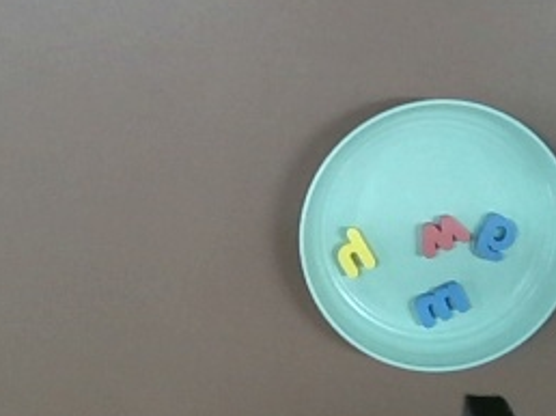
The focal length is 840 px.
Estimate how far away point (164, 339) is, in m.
0.634
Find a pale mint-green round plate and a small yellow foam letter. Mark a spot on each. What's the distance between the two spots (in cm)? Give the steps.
Pale mint-green round plate: pixel (427, 160), depth ≈ 61.0 cm
Small yellow foam letter: pixel (356, 257), depth ≈ 61.5 cm
Difference across the image ≈ 8.8 cm
Depth difference = 61.5 - 61.0 = 0.5 cm
Total distance = √(difference across the image² + depth difference²) = √(8.8² + 0.5²) = 8.8 cm
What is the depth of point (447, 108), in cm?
59.3
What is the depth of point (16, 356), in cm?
63.7
